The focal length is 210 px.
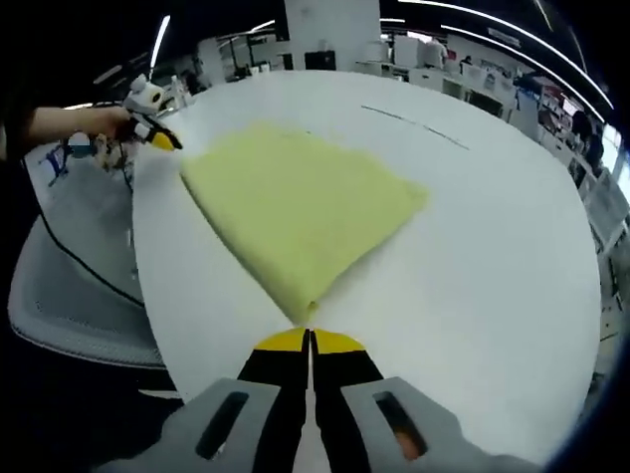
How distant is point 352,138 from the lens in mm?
338

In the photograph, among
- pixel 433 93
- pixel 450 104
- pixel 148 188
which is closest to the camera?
pixel 148 188

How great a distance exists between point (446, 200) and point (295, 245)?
195 mm

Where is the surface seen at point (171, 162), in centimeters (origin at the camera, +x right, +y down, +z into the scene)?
(-32.5, -16.8, 37.7)

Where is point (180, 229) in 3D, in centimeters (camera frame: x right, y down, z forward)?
(-17.4, -0.9, 23.4)

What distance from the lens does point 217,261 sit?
198 mm

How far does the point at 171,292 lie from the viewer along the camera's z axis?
0.177 meters

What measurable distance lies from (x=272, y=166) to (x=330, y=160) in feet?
0.280

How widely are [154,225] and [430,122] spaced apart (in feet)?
1.951

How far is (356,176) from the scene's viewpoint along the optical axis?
10.15 inches

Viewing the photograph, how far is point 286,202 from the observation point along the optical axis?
0.240 metres

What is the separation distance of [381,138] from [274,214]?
24.8 centimetres

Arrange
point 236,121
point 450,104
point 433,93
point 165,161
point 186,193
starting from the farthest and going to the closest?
1. point 433,93
2. point 450,104
3. point 236,121
4. point 165,161
5. point 186,193

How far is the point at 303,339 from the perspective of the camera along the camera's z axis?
0.325 ft

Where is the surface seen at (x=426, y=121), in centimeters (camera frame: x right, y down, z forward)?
(26.9, -27.4, 40.0)

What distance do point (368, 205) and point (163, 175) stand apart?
40.1 centimetres

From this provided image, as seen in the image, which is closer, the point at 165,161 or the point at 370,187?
the point at 370,187

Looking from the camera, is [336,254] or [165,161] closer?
[336,254]

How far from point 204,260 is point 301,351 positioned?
15.8 cm

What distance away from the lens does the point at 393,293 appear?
163 millimetres

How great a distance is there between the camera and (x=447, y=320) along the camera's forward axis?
0.140 meters

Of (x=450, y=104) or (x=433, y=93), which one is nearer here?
(x=450, y=104)

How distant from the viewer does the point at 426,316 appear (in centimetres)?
14.6
